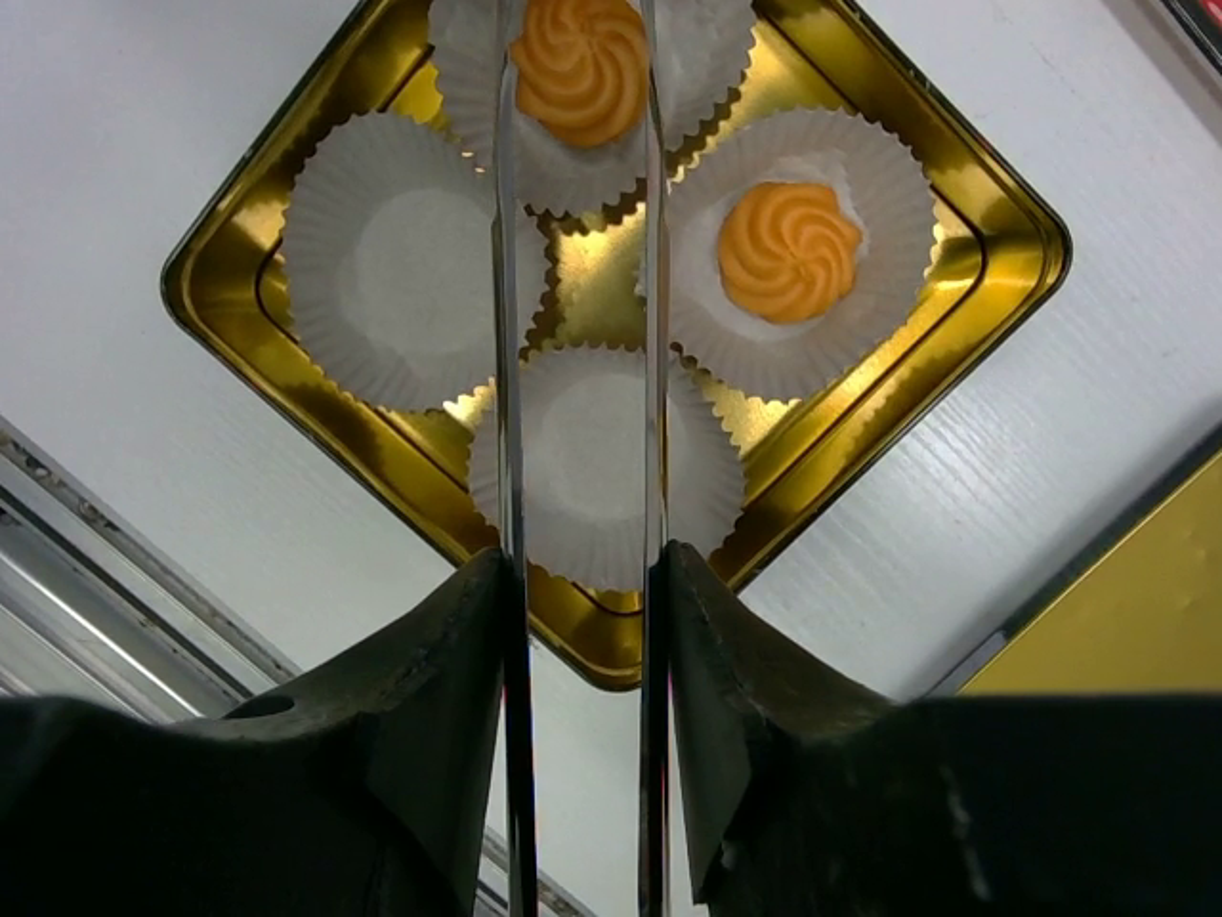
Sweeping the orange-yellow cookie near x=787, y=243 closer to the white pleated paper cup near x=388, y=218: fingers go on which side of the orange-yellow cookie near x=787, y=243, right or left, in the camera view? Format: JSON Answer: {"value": "right"}
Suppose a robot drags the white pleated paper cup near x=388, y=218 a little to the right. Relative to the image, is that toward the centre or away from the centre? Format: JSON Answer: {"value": "toward the centre"}
